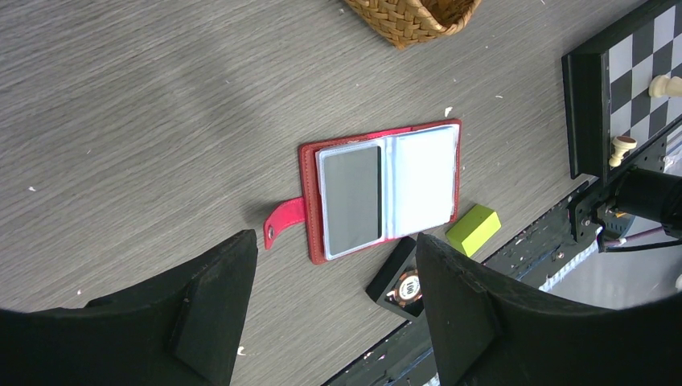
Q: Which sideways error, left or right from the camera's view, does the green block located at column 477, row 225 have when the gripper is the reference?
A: right
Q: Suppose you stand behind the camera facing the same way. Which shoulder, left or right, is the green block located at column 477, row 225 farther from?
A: left
